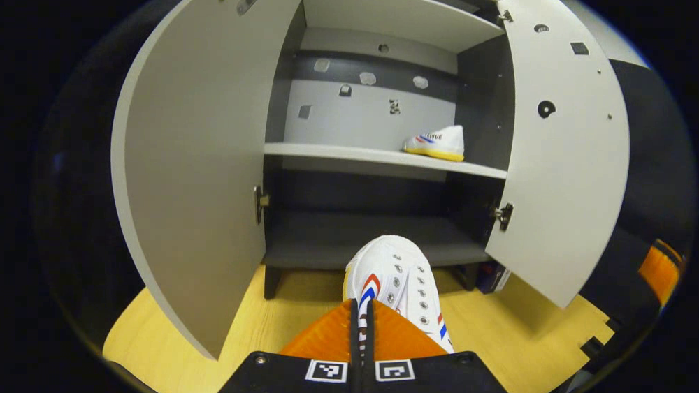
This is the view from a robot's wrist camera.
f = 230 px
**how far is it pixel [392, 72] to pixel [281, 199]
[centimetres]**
51.8

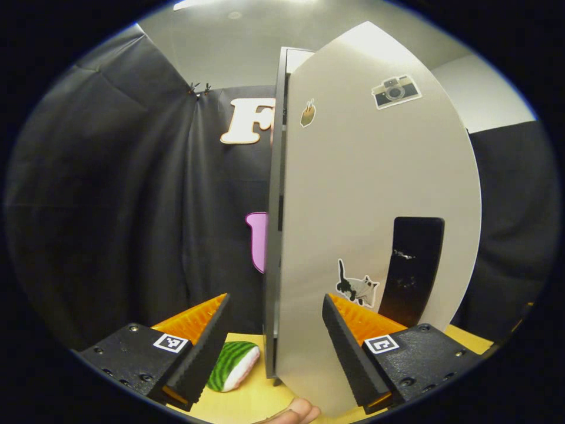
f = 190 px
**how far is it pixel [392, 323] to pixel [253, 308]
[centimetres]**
80.0

